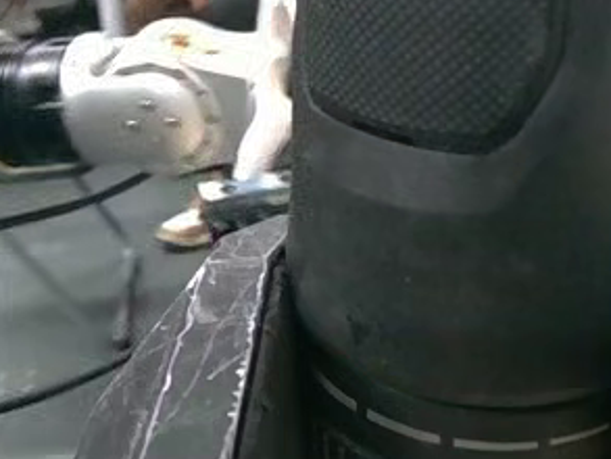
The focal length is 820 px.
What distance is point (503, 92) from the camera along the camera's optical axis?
6.0 centimetres

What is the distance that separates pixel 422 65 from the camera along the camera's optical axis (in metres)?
0.061

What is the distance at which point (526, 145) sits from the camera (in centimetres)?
6.1

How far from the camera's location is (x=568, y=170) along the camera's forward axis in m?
0.061

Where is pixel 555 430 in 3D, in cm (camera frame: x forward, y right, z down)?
(7.3, 2.3, 1.8)

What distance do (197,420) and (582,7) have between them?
42 mm

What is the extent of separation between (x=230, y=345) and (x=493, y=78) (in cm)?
3.1

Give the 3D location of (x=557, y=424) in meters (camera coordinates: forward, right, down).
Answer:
(0.073, 0.023, 0.017)

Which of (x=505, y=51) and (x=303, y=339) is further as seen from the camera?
(x=303, y=339)

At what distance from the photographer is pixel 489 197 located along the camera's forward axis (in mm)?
63

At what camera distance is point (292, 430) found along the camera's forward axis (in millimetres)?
79

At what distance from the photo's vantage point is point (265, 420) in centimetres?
6.6

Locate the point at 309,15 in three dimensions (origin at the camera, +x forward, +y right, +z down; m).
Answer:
(0.068, 0.000, -0.018)

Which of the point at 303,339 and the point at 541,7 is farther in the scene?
the point at 303,339

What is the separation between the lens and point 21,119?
334 millimetres

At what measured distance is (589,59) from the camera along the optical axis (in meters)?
0.058

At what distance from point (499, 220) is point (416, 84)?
0.013 metres

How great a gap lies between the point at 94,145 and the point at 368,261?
279mm
